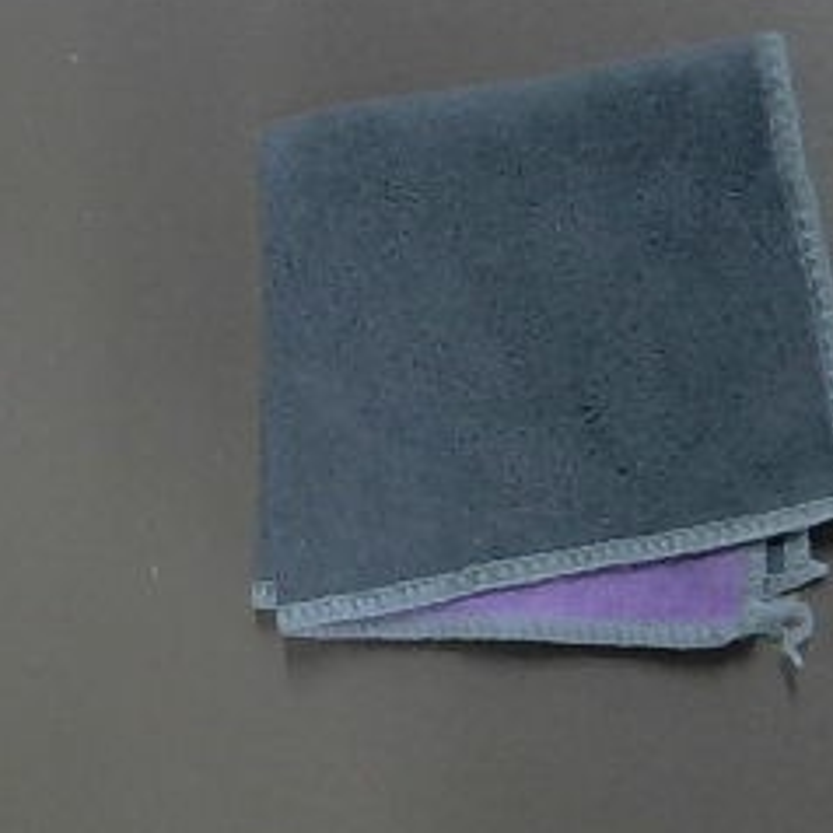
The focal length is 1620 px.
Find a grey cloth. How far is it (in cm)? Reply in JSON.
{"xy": [554, 337], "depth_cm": 35.3}
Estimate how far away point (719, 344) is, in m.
0.343
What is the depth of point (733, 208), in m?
0.343
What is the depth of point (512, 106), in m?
0.361
